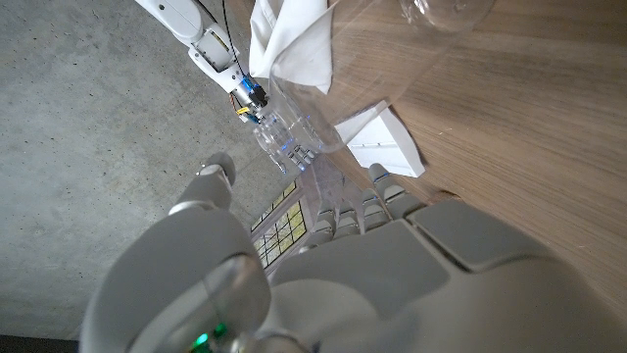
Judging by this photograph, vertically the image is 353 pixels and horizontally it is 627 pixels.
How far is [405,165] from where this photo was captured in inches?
13.25

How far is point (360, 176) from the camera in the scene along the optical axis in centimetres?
73.6

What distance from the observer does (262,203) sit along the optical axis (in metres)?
1.247

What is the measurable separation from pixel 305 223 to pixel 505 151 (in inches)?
30.49

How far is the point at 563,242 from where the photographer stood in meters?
0.215

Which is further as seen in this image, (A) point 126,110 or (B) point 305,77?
(A) point 126,110

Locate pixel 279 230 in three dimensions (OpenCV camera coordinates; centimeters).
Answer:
(-13.2, 20.2, 98.8)

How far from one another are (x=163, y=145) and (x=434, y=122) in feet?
3.108

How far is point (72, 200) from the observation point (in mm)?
811

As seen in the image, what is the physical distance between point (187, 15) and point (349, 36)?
416mm

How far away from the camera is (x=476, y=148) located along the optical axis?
0.763ft

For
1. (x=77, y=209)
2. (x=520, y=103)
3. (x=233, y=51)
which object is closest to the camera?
(x=520, y=103)

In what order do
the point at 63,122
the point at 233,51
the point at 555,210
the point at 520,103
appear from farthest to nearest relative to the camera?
the point at 63,122
the point at 233,51
the point at 555,210
the point at 520,103

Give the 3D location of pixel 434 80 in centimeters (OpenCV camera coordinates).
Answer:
(12.8, -9.5, 22.2)

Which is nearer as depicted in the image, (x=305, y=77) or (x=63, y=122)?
(x=305, y=77)

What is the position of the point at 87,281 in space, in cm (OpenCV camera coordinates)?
(-100.3, 41.5, 98.9)

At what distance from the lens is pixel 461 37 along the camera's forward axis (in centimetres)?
17.0

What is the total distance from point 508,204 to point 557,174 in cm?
7.7

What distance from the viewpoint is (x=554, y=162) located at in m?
0.174

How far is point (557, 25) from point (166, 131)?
1009 millimetres

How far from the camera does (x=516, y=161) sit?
0.201m

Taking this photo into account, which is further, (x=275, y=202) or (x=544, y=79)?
(x=275, y=202)

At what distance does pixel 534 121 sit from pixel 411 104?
0.125 metres
